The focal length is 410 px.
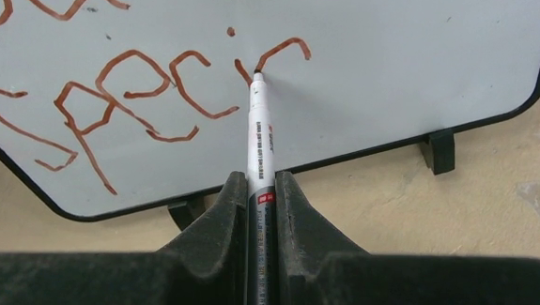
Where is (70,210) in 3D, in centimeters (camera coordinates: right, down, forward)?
(-12.7, 3.7, 25.8)

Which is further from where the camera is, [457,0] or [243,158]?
[243,158]

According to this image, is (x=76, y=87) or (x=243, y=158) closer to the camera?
(x=76, y=87)

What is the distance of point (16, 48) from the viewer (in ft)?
0.59

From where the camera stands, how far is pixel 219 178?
24.5cm

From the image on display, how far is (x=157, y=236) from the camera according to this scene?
0.915 ft

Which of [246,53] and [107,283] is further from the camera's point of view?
[246,53]

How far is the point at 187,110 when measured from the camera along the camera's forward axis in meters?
0.21

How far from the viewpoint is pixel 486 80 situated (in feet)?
0.67

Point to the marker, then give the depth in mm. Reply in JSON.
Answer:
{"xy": [260, 123], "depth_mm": 159}

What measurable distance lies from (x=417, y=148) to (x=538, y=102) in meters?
0.08

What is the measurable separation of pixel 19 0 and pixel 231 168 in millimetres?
132

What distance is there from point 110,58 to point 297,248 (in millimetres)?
146

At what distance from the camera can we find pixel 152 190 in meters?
0.25

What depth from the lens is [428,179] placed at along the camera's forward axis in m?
0.26

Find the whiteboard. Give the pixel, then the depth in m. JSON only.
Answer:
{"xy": [444, 10], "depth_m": 0.177}

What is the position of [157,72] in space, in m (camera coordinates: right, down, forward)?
(-0.054, -0.038, 0.192)

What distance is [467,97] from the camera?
0.697 ft

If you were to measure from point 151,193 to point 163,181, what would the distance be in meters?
0.01
